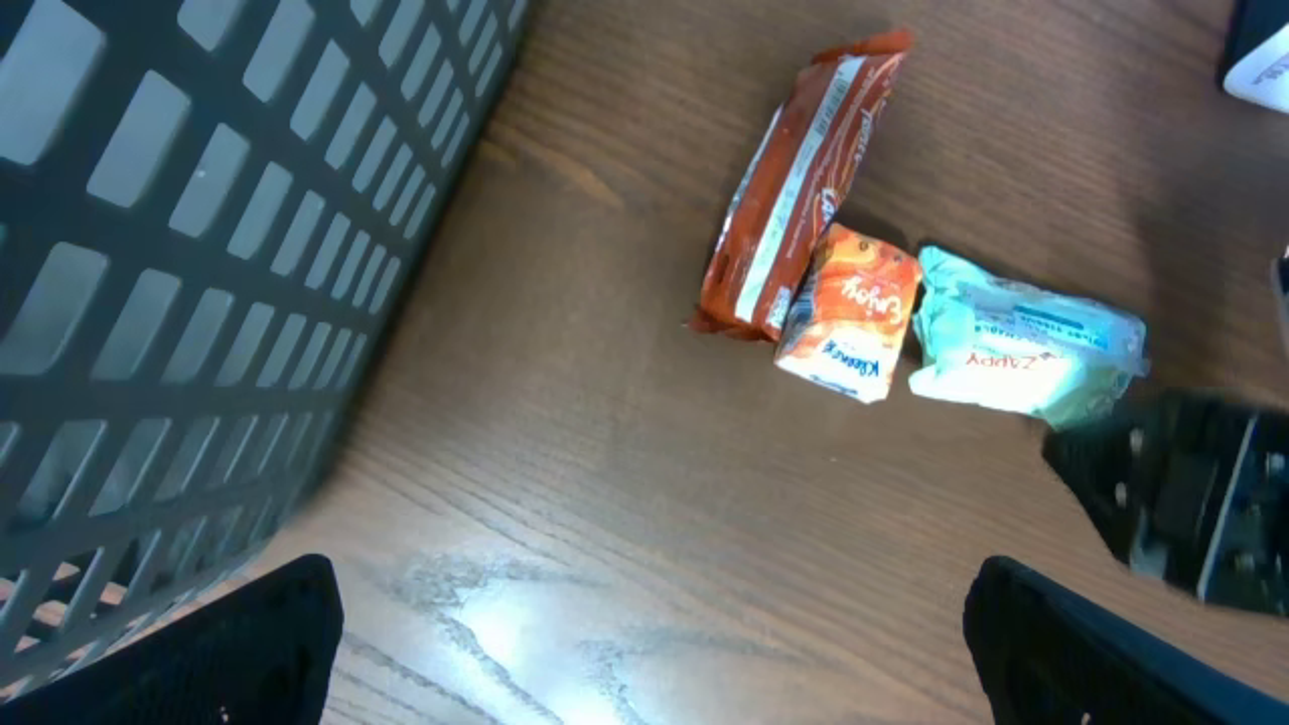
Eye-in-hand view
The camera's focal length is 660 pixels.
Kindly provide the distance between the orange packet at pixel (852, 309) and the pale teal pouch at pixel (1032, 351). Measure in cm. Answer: around 8.4 cm
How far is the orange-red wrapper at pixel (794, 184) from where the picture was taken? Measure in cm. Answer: around 31.2 cm
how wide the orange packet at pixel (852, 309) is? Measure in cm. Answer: around 5.3 cm
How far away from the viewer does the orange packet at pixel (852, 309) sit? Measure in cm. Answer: around 30.5 cm
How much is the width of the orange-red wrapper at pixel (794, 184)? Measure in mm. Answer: around 47 mm
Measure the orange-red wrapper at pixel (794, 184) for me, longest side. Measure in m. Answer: around 0.161 m
